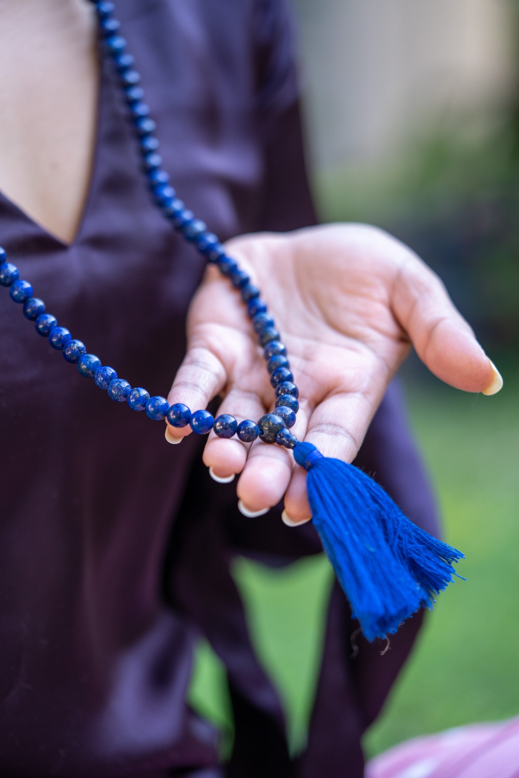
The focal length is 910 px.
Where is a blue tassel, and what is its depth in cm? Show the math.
Pixel: (373, 545)
Opposite edges: (303, 442), (418, 609)
Size in the image = sqrt((418 - 303)^2 + (609 - 442)^2) = 203 px
Physical size ≈ 6.9 cm
Depth = focal length * physical size / size in the image = 910 * 6.9 / 203 = 30.9 cm
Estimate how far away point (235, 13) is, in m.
0.455
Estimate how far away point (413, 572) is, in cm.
31.2
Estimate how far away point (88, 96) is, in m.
0.404
